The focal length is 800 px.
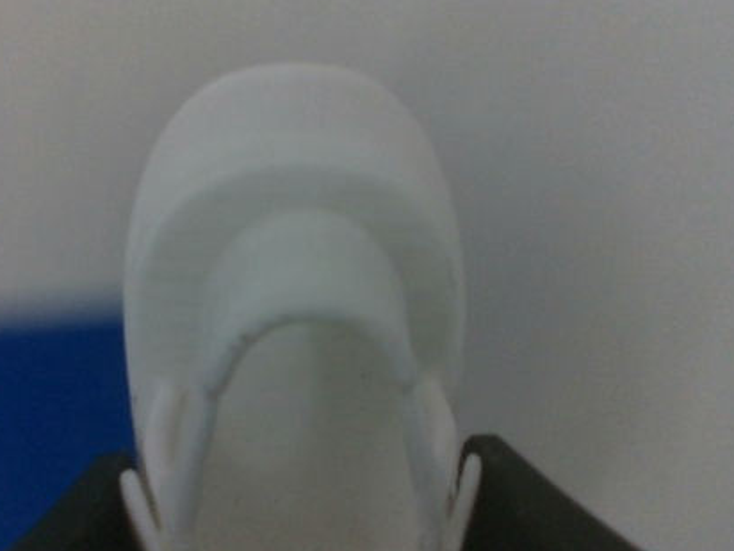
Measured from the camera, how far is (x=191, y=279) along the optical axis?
14.5 centimetres

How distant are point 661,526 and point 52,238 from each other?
0.17m

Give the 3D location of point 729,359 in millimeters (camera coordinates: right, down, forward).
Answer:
(88, 21, 207)

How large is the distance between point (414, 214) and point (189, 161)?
0.05m

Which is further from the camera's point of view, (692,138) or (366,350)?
(692,138)

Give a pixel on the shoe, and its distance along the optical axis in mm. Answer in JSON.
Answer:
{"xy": [293, 311], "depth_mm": 137}

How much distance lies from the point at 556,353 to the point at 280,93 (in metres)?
0.09

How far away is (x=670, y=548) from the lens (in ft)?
0.75

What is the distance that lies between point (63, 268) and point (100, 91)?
39 mm

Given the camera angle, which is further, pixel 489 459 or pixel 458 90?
pixel 458 90

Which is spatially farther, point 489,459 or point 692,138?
point 692,138

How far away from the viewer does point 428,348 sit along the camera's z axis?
0.19 metres

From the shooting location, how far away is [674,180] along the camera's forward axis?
185mm

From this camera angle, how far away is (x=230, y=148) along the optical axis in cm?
15.1

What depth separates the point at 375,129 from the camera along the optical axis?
0.17m

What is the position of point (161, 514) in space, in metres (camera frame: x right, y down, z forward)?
(-0.030, 0.035, 0.117)

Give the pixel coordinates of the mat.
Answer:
[11, 416]

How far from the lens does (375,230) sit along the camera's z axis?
16.6 cm

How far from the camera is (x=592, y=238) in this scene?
188mm
